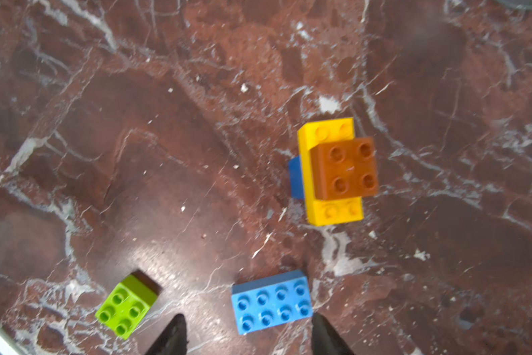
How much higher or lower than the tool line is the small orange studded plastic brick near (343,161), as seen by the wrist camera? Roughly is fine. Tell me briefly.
2 in up in the wrist view.
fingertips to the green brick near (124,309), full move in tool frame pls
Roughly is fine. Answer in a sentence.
Move 4 in to the left, 3 in down and 2 in forward.
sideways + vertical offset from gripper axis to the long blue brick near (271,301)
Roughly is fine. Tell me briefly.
Go 1 in to the right and 3 in down.
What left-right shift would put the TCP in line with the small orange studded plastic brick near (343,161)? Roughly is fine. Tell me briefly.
It comes to 2 in to the right.
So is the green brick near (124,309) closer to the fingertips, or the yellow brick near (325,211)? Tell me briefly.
My pick is the yellow brick.
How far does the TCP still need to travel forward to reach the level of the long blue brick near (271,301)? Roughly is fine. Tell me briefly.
3 in from the fingertips.
